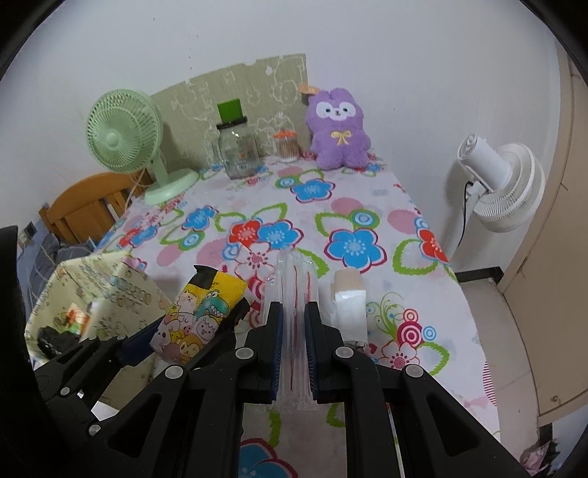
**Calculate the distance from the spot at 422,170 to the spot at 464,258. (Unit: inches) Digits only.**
23.1

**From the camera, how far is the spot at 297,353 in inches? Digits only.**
5.0

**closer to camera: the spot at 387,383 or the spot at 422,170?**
spot at 387,383

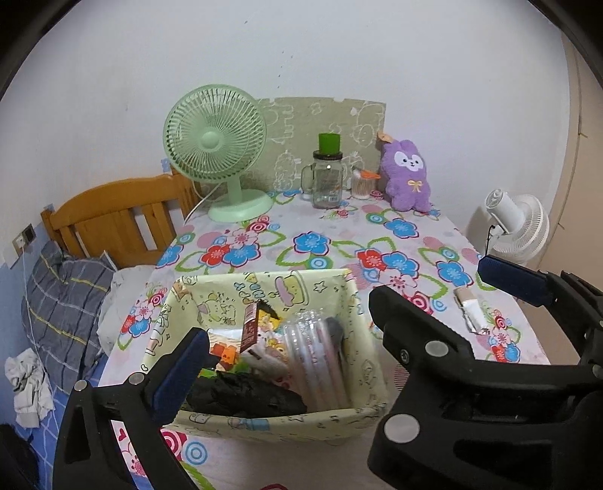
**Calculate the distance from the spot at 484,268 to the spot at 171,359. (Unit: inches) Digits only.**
7.2

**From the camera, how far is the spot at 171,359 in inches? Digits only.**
3.1

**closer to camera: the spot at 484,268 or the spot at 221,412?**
spot at 484,268

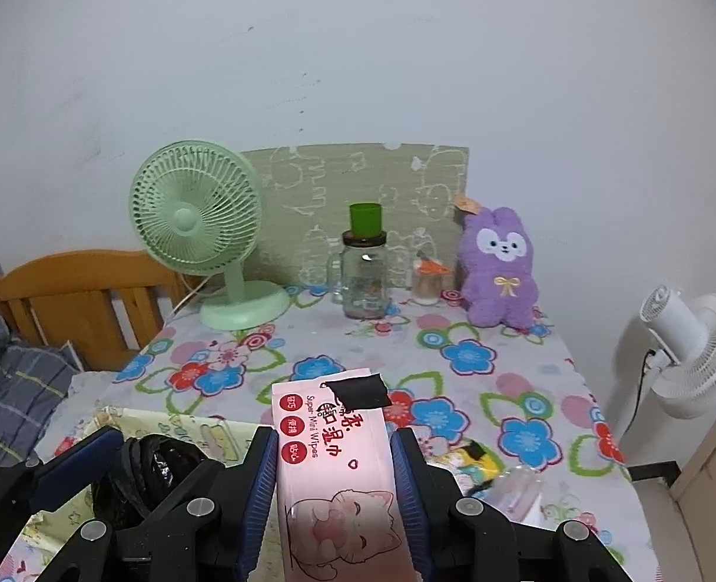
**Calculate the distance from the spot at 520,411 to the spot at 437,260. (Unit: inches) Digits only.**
14.6

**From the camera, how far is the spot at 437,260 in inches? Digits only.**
27.8

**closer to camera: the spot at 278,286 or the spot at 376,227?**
spot at 376,227

